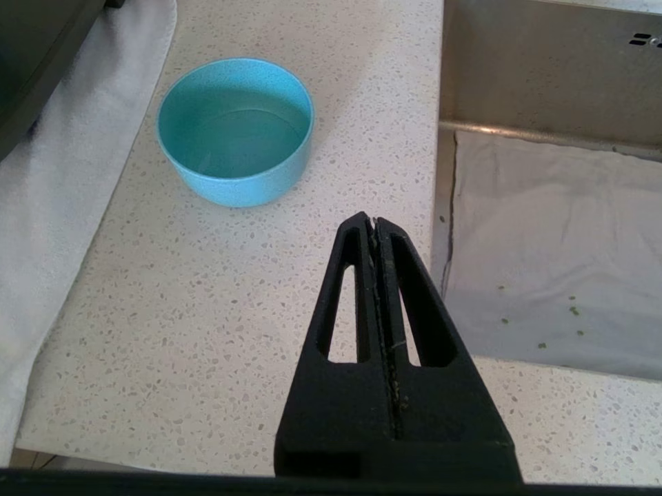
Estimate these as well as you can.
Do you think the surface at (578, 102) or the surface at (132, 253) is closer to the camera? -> the surface at (132, 253)
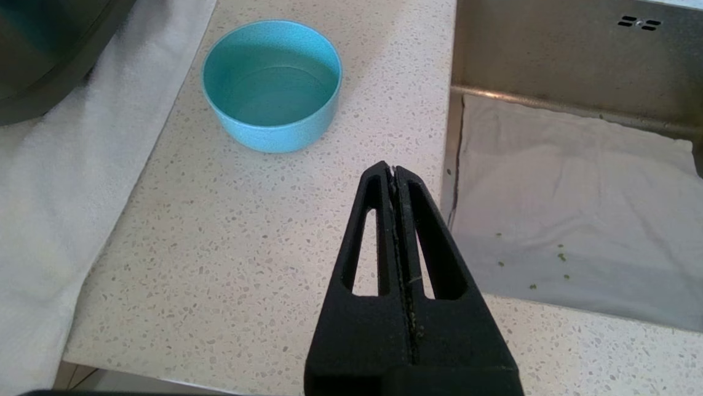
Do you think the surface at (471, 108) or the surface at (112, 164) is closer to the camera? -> the surface at (112, 164)
